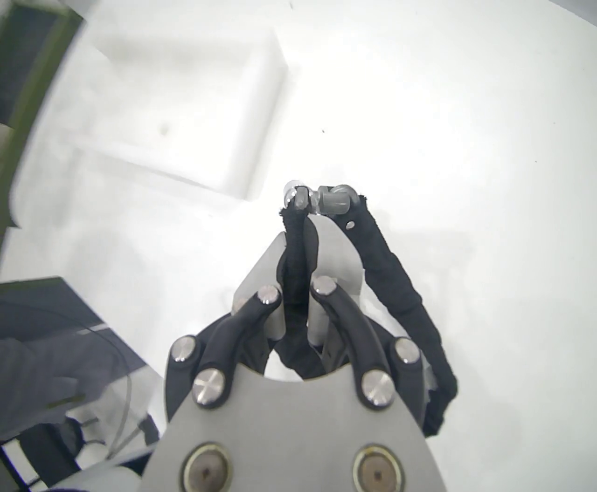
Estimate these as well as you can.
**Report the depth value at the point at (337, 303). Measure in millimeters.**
The depth is 79mm.

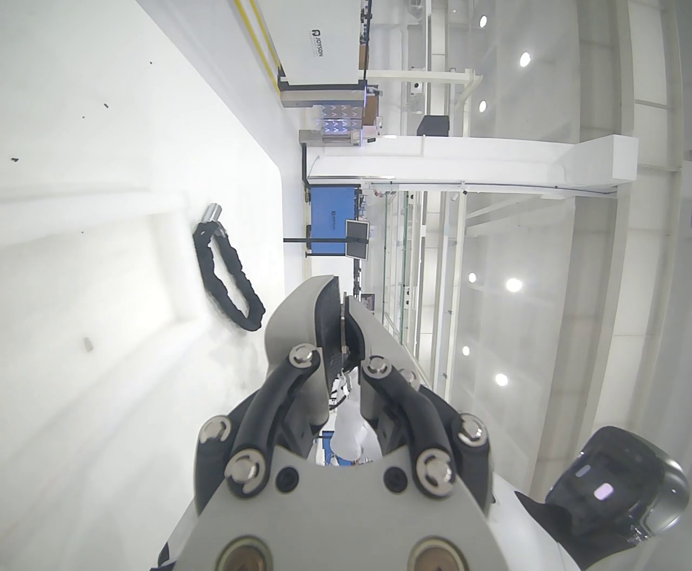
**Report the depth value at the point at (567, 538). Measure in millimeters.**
The depth is 397mm.

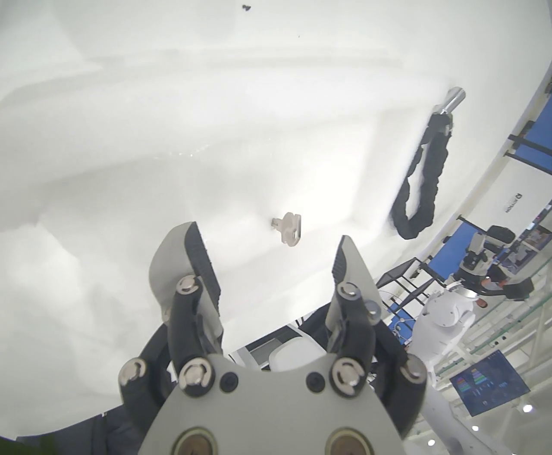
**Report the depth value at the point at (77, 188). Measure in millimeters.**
The depth is 88mm.

